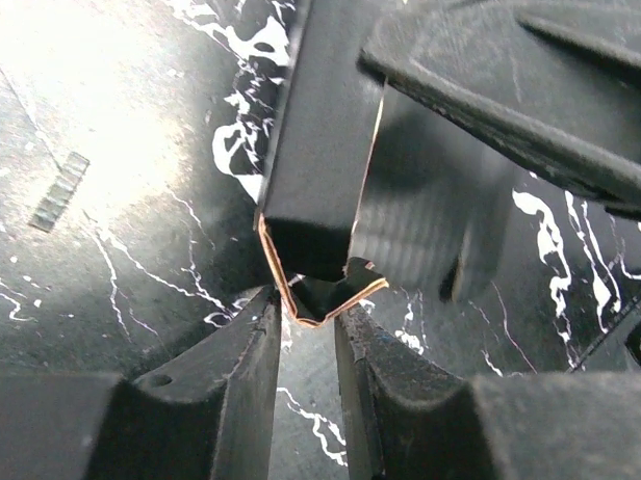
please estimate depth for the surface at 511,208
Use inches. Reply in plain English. Roughly 10.3 inches from the viewpoint.
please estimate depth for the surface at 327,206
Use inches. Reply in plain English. Roughly 4.3 inches from the viewpoint.
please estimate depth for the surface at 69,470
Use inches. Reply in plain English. Roughly 1.2 inches from the viewpoint.
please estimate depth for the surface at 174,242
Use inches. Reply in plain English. Roughly 6.9 inches from the viewpoint.
